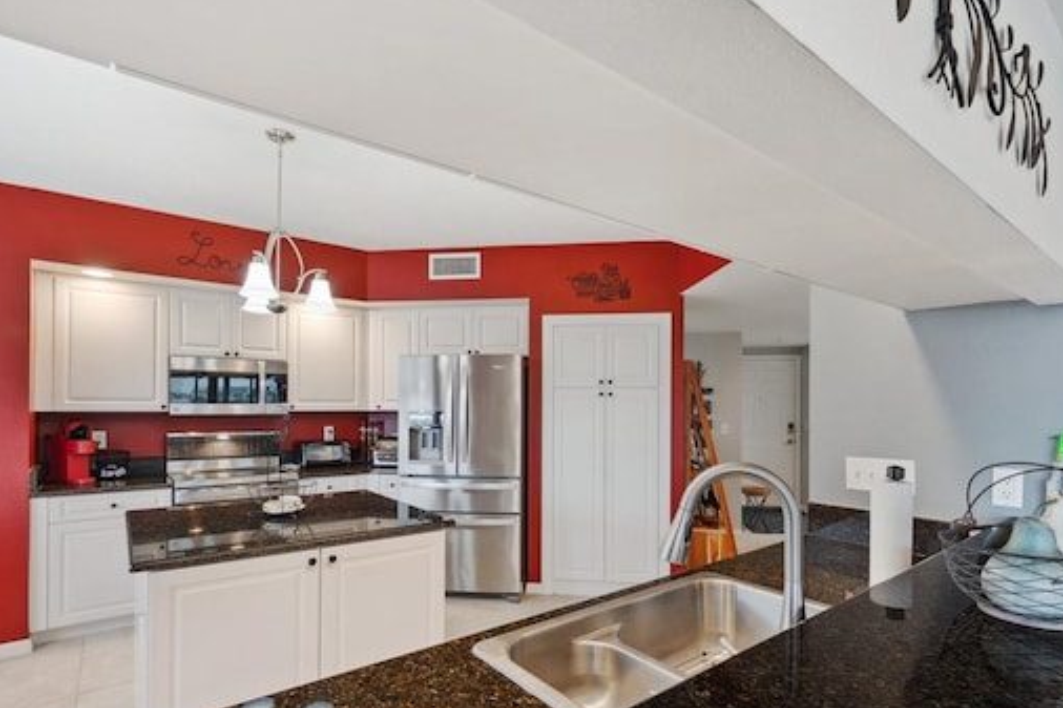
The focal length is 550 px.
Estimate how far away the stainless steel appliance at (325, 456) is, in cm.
418.0
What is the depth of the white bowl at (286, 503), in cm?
235.0
